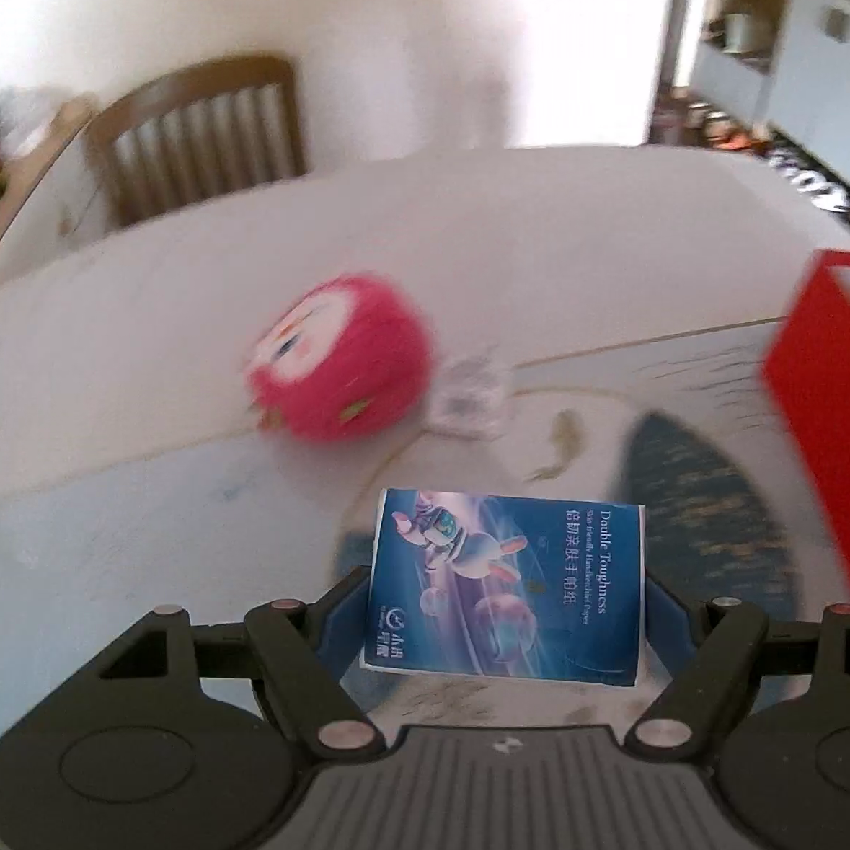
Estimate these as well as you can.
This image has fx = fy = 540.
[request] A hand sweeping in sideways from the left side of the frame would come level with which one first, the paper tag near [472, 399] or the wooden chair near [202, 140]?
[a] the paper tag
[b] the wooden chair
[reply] [b]
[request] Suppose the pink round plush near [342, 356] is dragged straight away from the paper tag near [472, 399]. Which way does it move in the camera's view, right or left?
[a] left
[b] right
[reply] [a]
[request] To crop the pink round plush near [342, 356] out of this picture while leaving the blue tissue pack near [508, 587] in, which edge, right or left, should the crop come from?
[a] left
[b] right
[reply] [a]
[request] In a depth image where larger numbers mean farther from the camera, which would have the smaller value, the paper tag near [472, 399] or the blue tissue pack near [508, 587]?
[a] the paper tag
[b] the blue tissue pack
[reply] [b]
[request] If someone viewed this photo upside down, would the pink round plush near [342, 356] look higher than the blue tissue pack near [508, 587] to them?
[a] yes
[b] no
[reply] [b]
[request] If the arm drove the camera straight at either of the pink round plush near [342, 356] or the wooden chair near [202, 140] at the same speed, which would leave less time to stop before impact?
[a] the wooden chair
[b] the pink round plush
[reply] [b]
